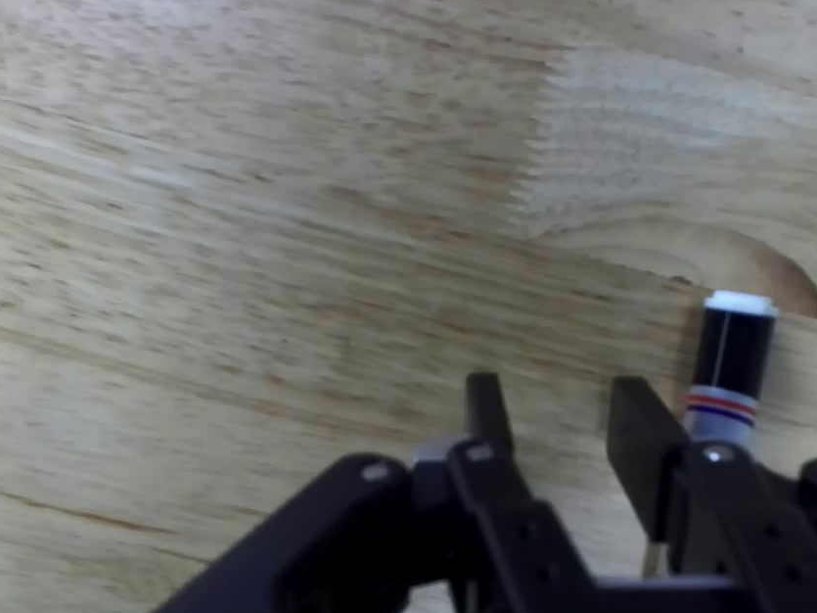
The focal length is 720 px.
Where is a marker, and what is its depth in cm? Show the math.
Position in the image: (742, 313)
Endpoints: (696, 362), (763, 374)
Size in the image = sqrt((763 - 696)^2 + (374 - 362)^2) = 68 px
Actual size: about 1.5 cm
Depth = focal length * actual size / size in the image = 720 * 1.5 / 68 = 15.9 cm
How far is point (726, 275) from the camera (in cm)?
17.7
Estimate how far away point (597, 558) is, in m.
0.18
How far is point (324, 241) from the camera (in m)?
0.18
